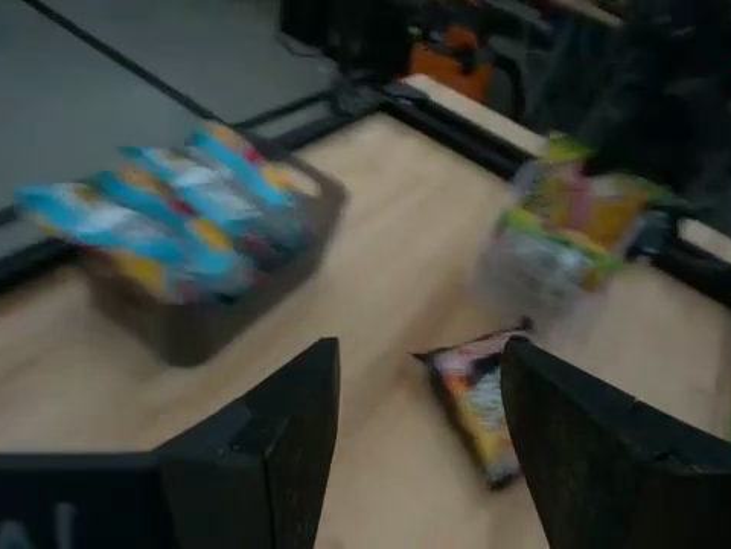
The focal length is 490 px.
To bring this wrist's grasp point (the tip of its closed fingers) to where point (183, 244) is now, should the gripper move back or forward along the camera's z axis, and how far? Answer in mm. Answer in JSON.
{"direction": "forward", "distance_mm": 192}

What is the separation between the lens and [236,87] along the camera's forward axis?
2347mm

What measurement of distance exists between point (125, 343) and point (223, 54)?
2538 mm

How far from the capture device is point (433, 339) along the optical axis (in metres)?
0.446

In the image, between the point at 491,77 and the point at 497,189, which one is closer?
the point at 497,189

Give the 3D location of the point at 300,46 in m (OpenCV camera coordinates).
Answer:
(-0.368, -1.306, 2.846)

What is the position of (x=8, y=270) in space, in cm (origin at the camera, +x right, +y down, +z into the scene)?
(-26.7, -0.3, 37.6)

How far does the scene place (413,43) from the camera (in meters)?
2.290

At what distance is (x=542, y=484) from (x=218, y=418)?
0.056 metres

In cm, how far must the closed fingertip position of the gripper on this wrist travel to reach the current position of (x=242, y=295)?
27.6

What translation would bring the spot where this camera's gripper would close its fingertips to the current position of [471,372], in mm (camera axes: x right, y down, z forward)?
(70, 57, 277)

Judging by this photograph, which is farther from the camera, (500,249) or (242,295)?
(500,249)

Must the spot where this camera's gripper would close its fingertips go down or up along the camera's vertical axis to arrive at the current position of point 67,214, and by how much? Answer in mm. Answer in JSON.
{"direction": "up", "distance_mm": 55}

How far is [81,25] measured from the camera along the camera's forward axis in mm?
2391

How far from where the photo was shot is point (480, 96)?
7.665ft

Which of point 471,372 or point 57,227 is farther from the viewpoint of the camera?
point 471,372

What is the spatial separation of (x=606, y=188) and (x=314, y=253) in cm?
25.3

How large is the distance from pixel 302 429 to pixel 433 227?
1.662ft

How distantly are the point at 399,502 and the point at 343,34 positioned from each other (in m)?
2.639

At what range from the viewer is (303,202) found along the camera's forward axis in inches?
15.41

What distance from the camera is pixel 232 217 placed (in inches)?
13.44

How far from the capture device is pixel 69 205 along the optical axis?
296mm

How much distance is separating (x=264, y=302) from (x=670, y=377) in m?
0.407

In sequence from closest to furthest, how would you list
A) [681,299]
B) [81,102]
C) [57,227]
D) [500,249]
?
1. [57,227]
2. [500,249]
3. [681,299]
4. [81,102]

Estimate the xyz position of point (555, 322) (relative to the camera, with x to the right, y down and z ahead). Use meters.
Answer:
(0.190, 0.048, 0.485)

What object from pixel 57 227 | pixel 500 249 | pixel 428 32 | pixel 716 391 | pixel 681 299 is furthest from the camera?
pixel 428 32

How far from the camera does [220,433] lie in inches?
2.52
